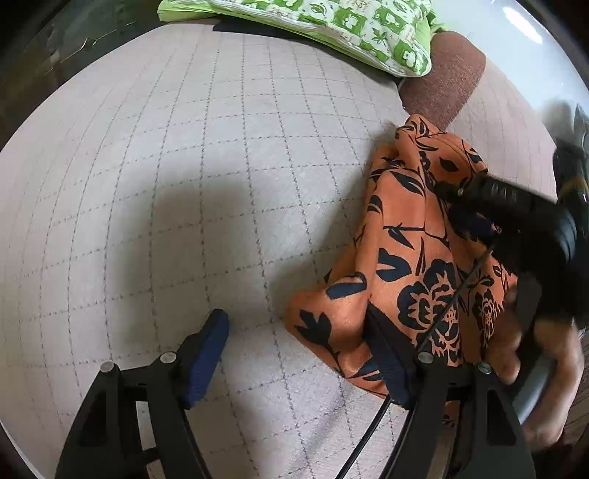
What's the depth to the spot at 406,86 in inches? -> 11.2 in
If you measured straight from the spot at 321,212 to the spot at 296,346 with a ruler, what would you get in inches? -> 3.6 in
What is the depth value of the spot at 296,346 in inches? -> 4.9 in
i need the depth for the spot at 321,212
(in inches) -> 6.2 in
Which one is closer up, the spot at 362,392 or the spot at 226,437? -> The spot at 226,437
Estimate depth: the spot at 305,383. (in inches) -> 4.6 in
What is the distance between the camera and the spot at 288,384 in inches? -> 4.5 in
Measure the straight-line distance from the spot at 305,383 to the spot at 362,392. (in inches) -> 1.6 in
